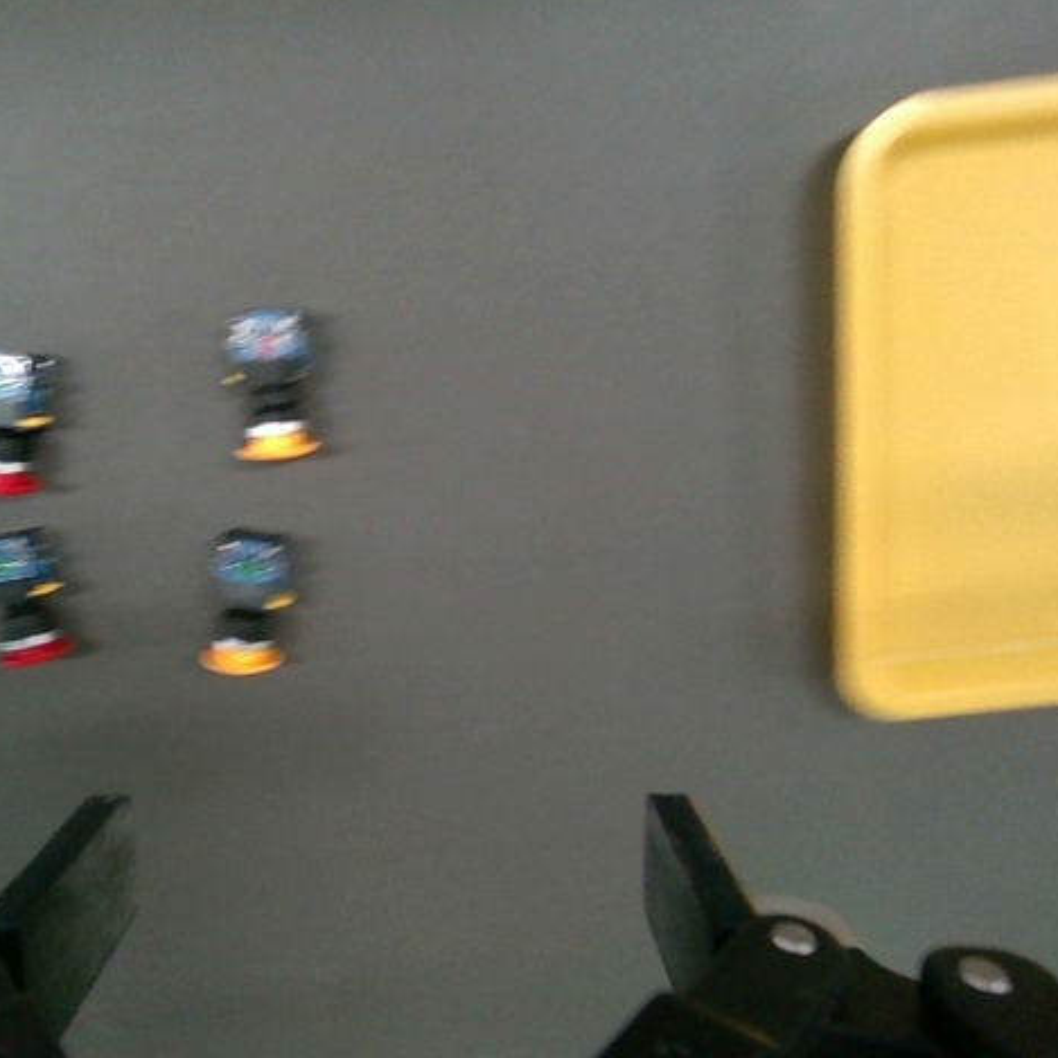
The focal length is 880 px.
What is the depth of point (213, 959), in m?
0.58
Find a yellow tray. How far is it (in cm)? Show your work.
Pixel: (993, 199)
Opposite edges: (990, 84), (990, 709)
Size in pixels = 709 - 84 = 625 px
Real size: about 33.3 cm
Distance from the camera = focal length * real size / size in pixels = 880 * 33.3 / 625 = 46.9 cm
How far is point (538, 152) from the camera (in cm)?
45.1
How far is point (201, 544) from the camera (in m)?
0.51
